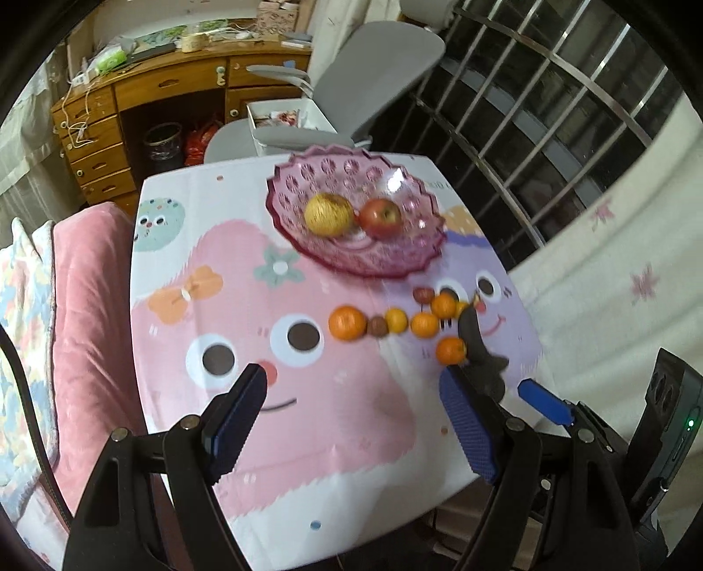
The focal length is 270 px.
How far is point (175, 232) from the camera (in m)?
0.346
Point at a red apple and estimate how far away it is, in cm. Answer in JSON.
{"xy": [379, 218], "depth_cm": 39.1}
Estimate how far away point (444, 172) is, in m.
0.733
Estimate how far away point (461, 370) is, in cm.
10.5
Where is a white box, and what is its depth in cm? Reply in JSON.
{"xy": [311, 116], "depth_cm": 81.8}
